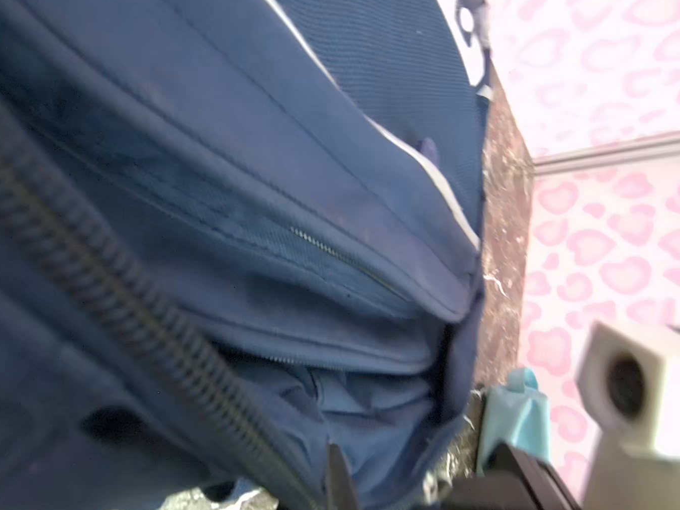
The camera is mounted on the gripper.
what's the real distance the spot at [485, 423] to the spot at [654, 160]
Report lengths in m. Roughly 0.598m.
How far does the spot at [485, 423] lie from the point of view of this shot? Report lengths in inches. That's 20.2in.
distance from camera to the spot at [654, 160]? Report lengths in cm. Roughly 71.2cm.
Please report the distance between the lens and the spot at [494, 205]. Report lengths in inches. About 22.2in from the camera.
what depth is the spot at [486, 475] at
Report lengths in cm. I'd say 14.3cm.
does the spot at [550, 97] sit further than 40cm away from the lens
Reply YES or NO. YES
